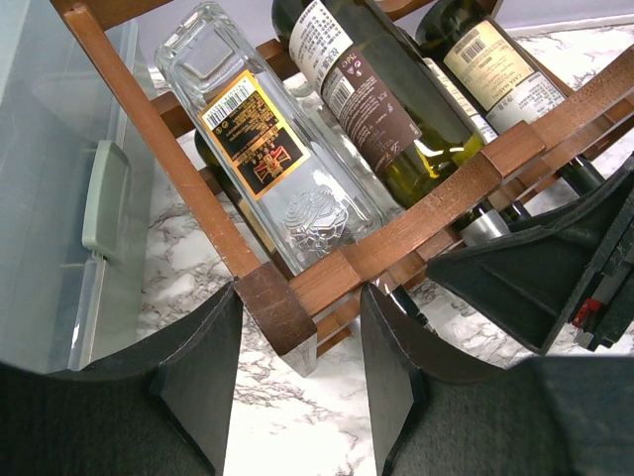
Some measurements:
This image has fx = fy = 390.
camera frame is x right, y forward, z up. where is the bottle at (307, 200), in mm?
(-8, 231, 25)
